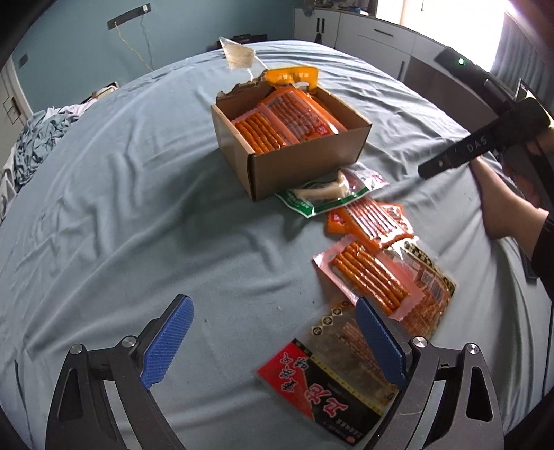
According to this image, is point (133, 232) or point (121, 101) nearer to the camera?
point (133, 232)

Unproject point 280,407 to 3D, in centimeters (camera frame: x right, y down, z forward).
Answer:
(0.6, 15.7, 15.0)

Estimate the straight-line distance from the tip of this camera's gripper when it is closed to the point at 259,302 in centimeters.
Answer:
7.9

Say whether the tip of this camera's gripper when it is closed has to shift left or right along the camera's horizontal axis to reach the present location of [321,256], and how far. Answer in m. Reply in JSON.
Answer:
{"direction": "right", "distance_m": 0.051}

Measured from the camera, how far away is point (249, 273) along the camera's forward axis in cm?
21.7

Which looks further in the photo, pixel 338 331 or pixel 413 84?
pixel 413 84

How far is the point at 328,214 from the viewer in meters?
0.25

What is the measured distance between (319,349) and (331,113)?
1.029 feet

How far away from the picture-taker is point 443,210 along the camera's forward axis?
260 mm

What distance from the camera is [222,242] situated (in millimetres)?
233

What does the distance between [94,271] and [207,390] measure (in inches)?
8.29

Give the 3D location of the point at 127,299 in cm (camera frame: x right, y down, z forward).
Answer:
(-17.0, 7.3, 19.6)

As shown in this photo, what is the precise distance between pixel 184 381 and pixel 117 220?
232 mm

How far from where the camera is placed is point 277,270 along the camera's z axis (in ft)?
0.72

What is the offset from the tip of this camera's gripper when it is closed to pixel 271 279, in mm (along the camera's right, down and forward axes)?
(-2, 9, 83)

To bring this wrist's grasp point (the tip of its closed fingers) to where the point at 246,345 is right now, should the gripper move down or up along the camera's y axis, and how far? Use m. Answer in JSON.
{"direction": "down", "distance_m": 0.068}

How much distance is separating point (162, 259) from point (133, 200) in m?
0.12

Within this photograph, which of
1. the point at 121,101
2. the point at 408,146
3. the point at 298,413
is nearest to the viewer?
the point at 298,413

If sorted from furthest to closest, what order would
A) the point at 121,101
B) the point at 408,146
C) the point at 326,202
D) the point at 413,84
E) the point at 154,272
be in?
the point at 413,84 > the point at 121,101 > the point at 408,146 > the point at 326,202 > the point at 154,272

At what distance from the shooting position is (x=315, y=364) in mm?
166

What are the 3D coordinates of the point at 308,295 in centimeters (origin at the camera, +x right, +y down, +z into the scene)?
(3.4, 6.0, 20.6)

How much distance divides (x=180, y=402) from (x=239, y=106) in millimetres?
372

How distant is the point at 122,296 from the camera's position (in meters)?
0.20

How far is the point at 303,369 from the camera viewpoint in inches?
6.49

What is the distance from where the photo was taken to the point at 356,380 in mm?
154

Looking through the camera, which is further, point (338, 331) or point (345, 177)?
point (345, 177)

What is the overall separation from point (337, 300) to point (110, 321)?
0.848 ft
